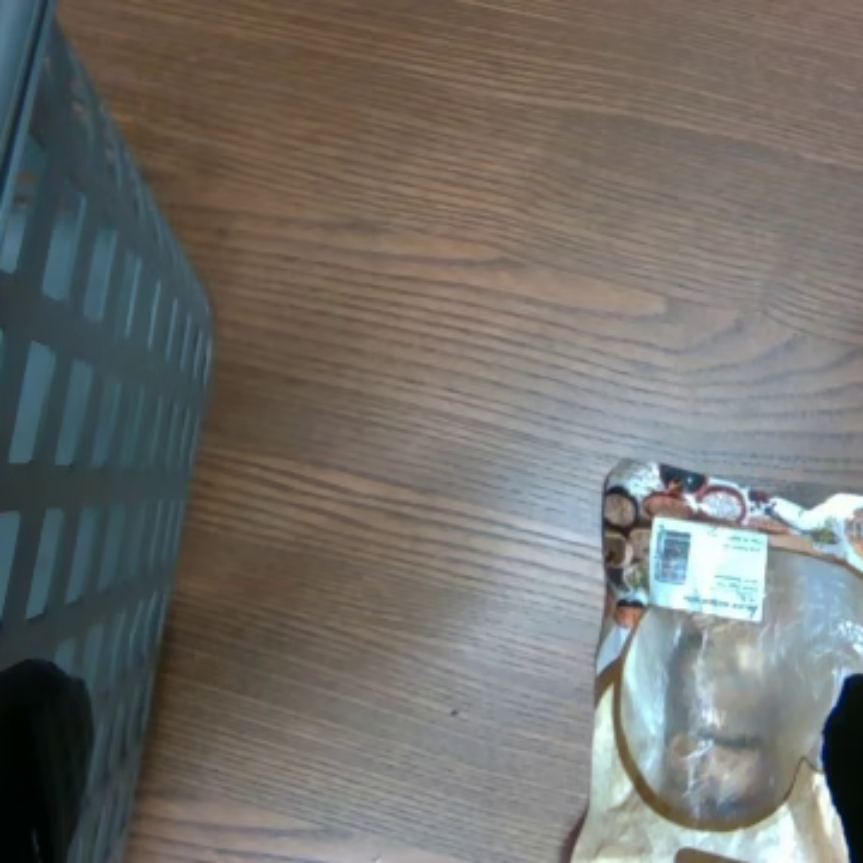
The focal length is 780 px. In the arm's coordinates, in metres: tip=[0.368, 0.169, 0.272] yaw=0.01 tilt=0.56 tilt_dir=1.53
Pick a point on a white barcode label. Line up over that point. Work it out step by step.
White barcode label: at (705, 554)
Where the gripper would land: (431, 564)
Gap right in the picture ~ 0.120 m
Gap up in the picture ~ 0.007 m
Picture right, in the arm's axes = (cos(yaw), sin(yaw)) = (cos(0.01), sin(0.01)) = (1.000, 0.010)
Picture up, in the arm's axes = (-sin(yaw), cos(yaw)) = (-0.010, 1.000)
Move = gap right * picture right + gap up * picture up = 0.120 * (1.000, 0.010) + 0.007 * (-0.010, 1.000) = (0.120, 0.008) m
Goal = tip + move = (0.368, 0.169) + (0.120, 0.008) = (0.488, 0.177) m
Distance to move = sqrt(0.120**2 + 0.008**2) = 0.120 m
Lined up before the move (within 0.02 m)? 0.120 >= 0.02, so no
